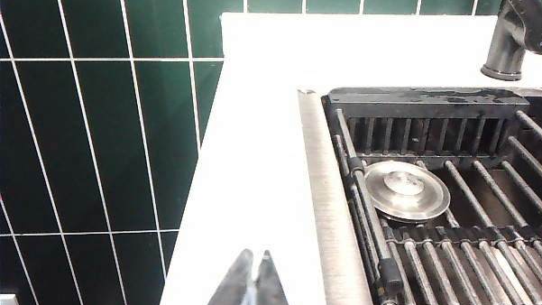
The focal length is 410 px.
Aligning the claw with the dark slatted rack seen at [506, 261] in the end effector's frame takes 18.0 cm right and 20.0 cm down.
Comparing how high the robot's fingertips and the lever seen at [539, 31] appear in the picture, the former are lower.
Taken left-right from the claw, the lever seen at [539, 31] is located 25.4 cm right.
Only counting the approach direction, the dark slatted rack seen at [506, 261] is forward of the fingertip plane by 16.9 cm.
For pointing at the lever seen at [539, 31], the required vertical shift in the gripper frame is down.
